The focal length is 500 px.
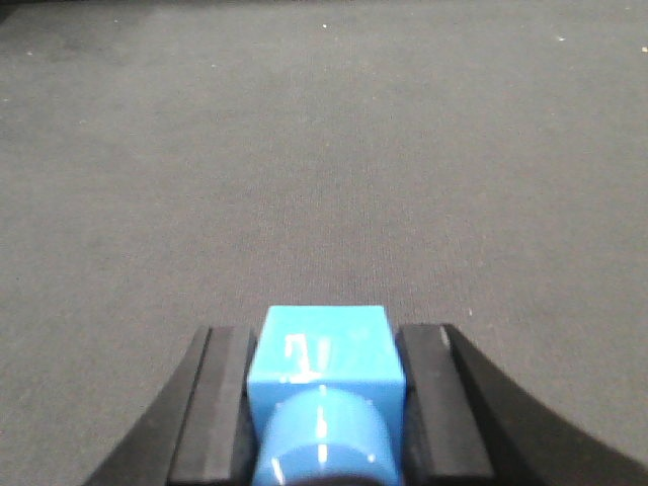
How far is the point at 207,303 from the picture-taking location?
0.382m

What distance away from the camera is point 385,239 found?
0.418 meters

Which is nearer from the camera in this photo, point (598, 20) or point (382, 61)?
point (382, 61)

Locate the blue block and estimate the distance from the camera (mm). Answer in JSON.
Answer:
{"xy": [322, 349], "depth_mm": 103}

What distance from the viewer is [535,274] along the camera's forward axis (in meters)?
0.386

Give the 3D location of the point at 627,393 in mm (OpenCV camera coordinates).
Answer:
(194, 106, 319)

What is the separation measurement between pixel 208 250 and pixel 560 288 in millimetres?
278

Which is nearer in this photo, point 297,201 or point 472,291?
point 472,291

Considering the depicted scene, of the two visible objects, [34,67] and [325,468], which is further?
[34,67]

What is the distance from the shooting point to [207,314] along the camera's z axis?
0.375m

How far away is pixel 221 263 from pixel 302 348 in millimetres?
315

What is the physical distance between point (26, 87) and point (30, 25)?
19.2cm

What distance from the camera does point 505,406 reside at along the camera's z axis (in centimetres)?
8.4

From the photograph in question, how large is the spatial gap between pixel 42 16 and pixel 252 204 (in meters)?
0.566

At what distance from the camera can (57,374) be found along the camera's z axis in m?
0.346

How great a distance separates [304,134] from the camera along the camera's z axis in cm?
52.8

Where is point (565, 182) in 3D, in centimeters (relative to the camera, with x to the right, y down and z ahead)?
(22.1, -4.0, 45.5)

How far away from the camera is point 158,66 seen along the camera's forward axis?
25.37 inches
